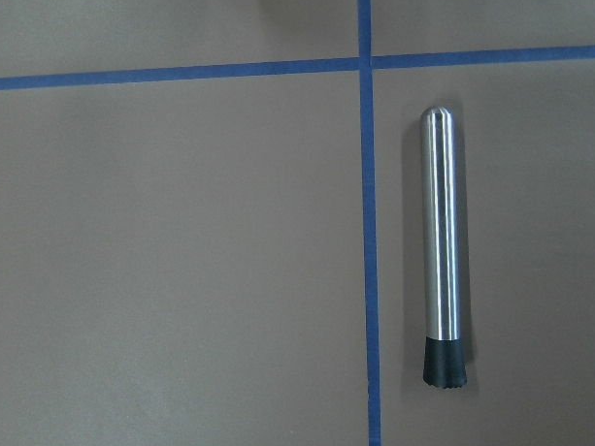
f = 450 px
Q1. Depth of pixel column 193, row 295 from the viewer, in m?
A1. That's 0.366 m.

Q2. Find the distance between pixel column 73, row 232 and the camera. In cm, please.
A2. 37.0 cm, roughly.

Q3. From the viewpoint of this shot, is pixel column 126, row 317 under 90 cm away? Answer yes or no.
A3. yes

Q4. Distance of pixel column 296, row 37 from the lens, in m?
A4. Pixel column 296, row 37 sits about 0.349 m away.

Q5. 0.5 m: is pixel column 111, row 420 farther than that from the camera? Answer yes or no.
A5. no

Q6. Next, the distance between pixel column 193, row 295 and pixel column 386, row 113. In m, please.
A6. Straight line: 0.210 m.

